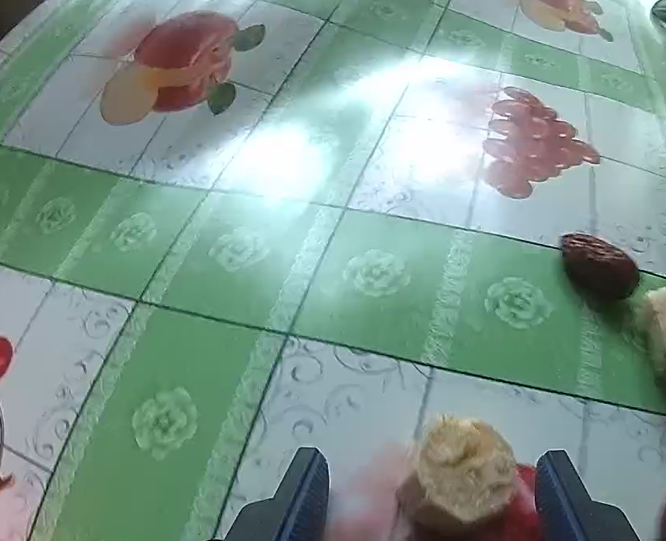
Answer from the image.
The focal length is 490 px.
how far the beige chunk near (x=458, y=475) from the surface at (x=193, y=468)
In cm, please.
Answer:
The distance of the beige chunk near (x=458, y=475) from the surface at (x=193, y=468) is about 7.5 cm.
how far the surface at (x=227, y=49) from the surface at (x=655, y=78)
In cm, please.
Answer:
The distance of the surface at (x=227, y=49) from the surface at (x=655, y=78) is about 27.2 cm.
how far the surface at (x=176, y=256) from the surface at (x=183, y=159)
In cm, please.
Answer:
The distance of the surface at (x=176, y=256) from the surface at (x=183, y=159) is about 5.9 cm.
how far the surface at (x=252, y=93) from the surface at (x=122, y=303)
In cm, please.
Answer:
The distance of the surface at (x=252, y=93) from the surface at (x=122, y=303) is about 12.6 cm.
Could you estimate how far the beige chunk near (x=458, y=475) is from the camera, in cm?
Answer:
Judging by eye, the beige chunk near (x=458, y=475) is 10.7 cm from the camera.
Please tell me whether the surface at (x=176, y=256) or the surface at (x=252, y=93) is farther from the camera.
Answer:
Out of the surface at (x=176, y=256) and the surface at (x=252, y=93), the one further from the camera is the surface at (x=252, y=93).
